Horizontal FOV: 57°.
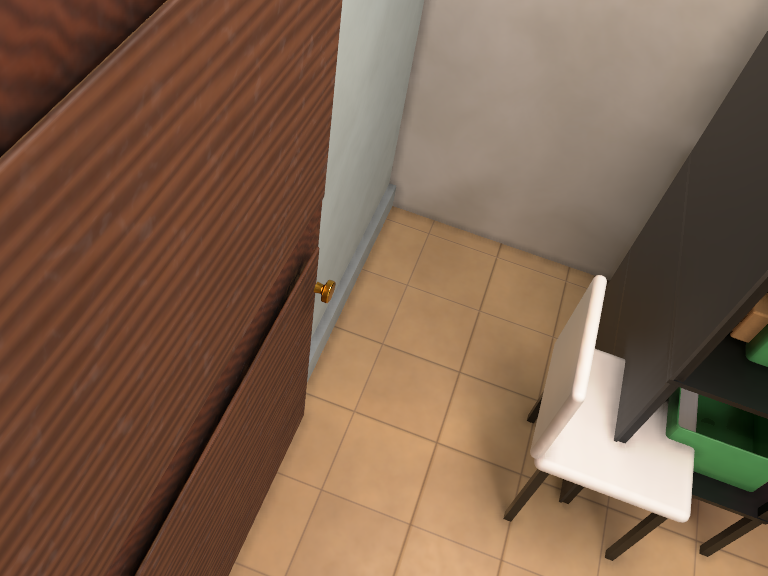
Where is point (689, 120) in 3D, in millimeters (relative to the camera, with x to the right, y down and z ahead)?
(1065, -584, 2469)

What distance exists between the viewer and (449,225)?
10.611 feet

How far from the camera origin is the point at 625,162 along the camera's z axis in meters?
2.68

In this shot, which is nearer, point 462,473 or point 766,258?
point 766,258

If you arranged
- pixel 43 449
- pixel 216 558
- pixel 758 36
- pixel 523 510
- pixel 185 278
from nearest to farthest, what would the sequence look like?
1. pixel 43 449
2. pixel 185 278
3. pixel 216 558
4. pixel 758 36
5. pixel 523 510

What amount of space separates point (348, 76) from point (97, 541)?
1271 mm

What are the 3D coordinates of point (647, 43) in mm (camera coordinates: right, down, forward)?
(862, -800, 2318)

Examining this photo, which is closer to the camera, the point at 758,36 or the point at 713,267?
the point at 713,267

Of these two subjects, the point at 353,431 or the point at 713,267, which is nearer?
the point at 713,267

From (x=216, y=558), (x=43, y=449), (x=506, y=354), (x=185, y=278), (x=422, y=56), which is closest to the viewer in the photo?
(x=43, y=449)

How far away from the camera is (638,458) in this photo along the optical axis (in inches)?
81.81

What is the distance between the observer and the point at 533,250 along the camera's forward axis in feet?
10.42

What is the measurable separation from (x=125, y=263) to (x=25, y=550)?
327 mm

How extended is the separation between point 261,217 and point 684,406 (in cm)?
162.1

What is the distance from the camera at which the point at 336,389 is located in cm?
264.9

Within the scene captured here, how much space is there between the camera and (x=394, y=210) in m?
3.25

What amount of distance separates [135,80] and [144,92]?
0.075 ft

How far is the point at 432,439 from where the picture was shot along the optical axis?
257.8 centimetres

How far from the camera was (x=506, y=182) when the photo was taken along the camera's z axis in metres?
2.94

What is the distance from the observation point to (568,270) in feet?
10.38

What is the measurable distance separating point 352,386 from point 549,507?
82.5cm

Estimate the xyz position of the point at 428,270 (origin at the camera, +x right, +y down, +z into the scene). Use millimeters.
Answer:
(192, -76, 3057)

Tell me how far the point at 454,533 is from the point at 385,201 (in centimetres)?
141.6
